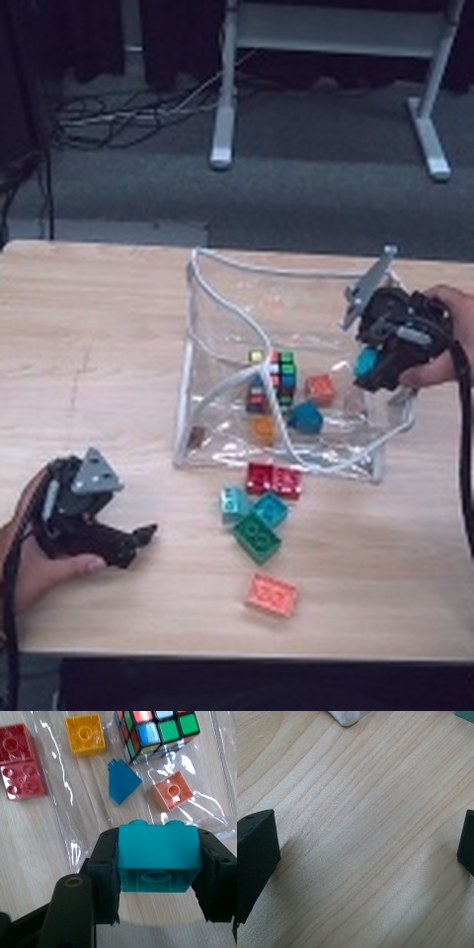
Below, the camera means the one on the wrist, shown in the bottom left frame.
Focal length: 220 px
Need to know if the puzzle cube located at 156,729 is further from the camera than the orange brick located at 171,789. no
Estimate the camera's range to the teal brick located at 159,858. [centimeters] It's roughly 8.6 cm from the lens.
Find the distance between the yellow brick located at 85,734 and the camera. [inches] Depth: 8.2 in.
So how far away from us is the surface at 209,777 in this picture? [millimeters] Approximately 239 mm.
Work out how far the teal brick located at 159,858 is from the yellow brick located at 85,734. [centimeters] Around 16.5 cm, point to point.
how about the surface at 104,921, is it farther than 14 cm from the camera no
